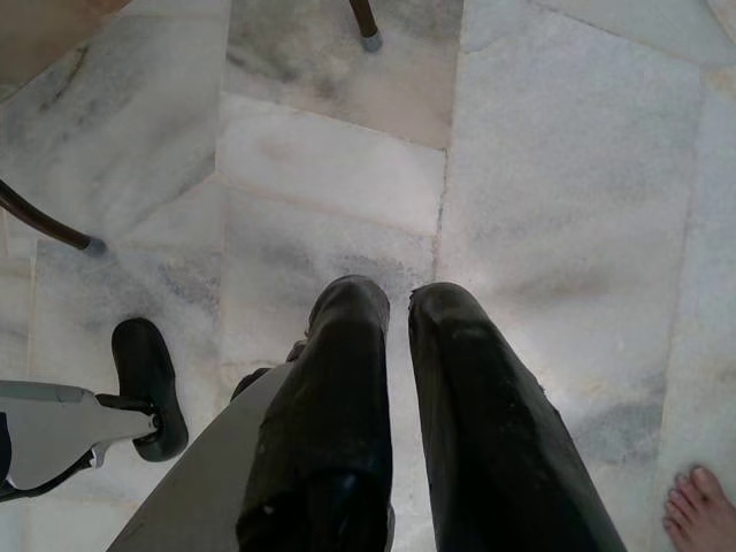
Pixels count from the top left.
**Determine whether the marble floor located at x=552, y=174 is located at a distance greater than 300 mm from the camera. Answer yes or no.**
Yes

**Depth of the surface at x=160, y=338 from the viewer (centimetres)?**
63.6 cm

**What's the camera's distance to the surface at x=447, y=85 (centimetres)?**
62.1 cm

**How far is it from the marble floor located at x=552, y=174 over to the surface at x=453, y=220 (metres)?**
0.147 m

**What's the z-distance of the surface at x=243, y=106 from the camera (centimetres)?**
63.0 cm

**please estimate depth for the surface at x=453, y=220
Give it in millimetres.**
626 mm

